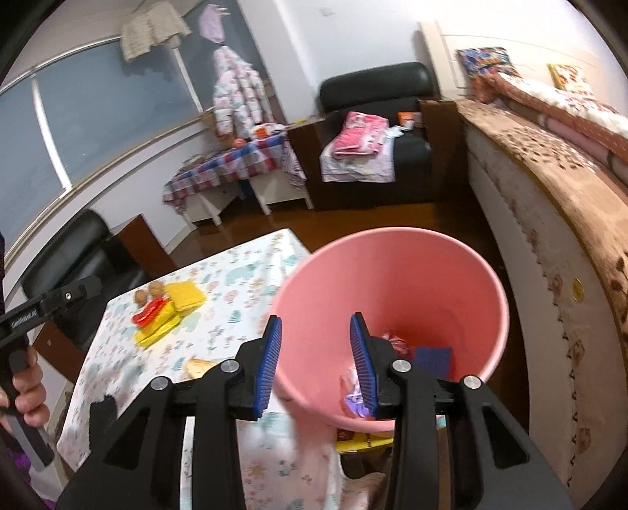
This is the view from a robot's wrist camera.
### Could you check which is nearer to the camera, the pink bucket located at (x=463, y=274) or the point at (x=310, y=118)? Answer in a sentence.
The nearer one is the pink bucket located at (x=463, y=274).

### Check the photo: how much farther is the blue sponge located at (x=433, y=360) than the point at (x=391, y=427)? Answer in a sentence.
I'd say 0.162 metres.

### Depth to the point at (x=126, y=370), please. Answer in a sentence.
Its depth is about 0.276 metres.

### Say the depth of the point at (x=485, y=131). Tell me briefly.
0.600 metres or so.

